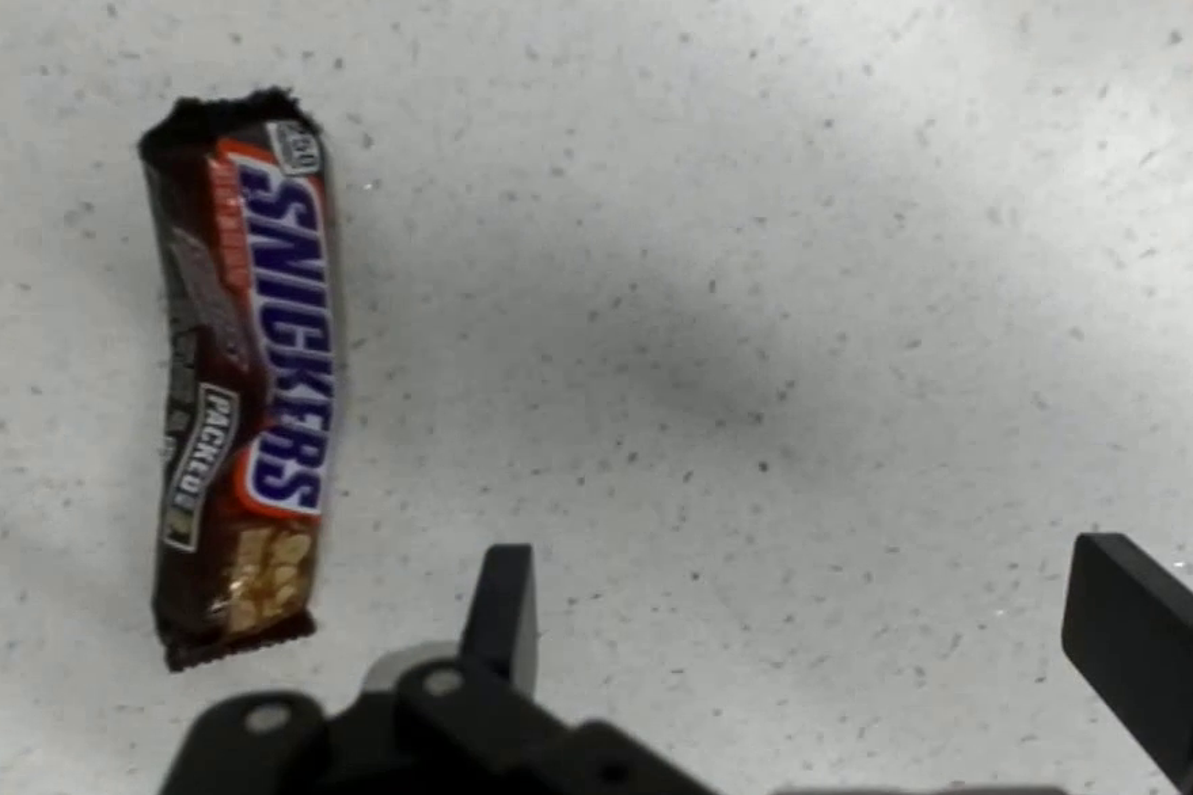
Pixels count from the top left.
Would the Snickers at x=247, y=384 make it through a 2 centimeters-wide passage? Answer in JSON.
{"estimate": false}

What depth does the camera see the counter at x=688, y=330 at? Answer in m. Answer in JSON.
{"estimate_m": 0.219}

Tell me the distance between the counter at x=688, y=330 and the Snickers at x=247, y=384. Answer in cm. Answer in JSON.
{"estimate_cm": 9.5}

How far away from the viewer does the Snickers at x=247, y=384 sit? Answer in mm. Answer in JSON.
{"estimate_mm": 210}

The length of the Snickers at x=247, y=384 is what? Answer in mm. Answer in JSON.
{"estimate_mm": 120}

